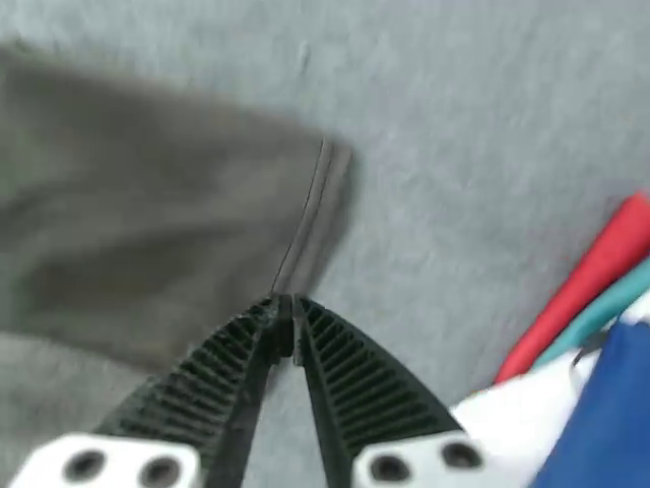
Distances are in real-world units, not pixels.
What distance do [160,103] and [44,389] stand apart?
0.18 m

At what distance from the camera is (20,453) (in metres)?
0.27

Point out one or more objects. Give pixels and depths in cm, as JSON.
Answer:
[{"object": "hem", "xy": [311, 220], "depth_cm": 25.5}]

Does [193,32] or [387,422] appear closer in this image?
[387,422]

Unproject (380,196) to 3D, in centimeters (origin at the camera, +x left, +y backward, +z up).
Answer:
(-3.3, -25.3, 2.3)

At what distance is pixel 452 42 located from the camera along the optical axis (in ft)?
0.80

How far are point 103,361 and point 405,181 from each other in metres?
0.20

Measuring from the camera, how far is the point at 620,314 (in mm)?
235

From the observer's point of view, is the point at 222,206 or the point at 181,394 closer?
the point at 181,394

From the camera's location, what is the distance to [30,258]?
0.26 meters

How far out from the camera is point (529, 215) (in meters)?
0.25

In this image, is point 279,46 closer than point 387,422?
No

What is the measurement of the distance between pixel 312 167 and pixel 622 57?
0.17 metres

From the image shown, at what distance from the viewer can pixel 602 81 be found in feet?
0.80

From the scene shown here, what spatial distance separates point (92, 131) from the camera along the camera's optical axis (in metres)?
0.25

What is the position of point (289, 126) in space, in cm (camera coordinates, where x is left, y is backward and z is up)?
(1.6, -24.8, 6.0)

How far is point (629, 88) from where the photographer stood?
0.24 m

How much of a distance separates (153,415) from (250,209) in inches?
6.94
